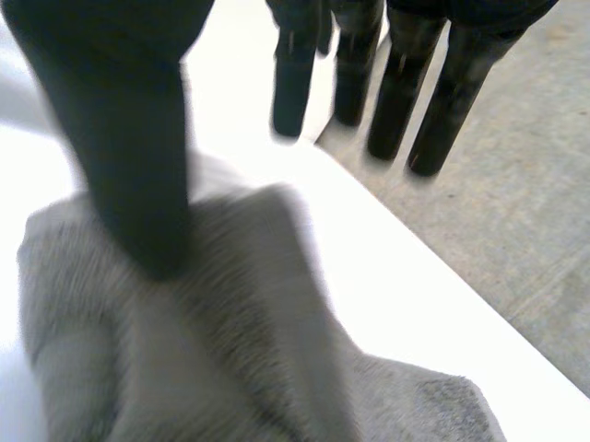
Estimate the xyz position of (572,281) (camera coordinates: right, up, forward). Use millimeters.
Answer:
(420, -95, 537)

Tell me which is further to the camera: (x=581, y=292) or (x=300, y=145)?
(x=300, y=145)

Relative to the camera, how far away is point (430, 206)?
704mm

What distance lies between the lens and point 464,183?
66.4cm

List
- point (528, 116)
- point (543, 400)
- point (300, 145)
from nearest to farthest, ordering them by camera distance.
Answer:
1. point (543, 400)
2. point (528, 116)
3. point (300, 145)

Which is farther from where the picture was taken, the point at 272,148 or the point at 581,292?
the point at 272,148

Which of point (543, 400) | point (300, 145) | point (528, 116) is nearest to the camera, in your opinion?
point (543, 400)

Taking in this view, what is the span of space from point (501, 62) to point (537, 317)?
44.3cm

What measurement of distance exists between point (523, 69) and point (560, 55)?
0.173 feet

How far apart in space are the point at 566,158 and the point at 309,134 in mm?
520

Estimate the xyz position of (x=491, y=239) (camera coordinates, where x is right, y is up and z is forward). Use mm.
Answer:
(344, -38, 620)

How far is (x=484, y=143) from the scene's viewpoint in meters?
0.649

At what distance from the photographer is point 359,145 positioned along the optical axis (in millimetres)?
838

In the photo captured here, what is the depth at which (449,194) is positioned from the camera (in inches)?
26.78

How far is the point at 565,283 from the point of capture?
1.781ft

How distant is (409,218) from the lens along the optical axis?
28.72 inches

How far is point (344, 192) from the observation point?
0.729 m

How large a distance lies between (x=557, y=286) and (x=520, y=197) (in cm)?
15.0

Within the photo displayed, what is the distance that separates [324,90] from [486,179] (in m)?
0.401

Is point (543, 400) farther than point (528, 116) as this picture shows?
No

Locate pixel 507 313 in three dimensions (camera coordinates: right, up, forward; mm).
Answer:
(353, -156, 589)

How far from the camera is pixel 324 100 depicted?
85.1 cm

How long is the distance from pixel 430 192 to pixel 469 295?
0.692 ft
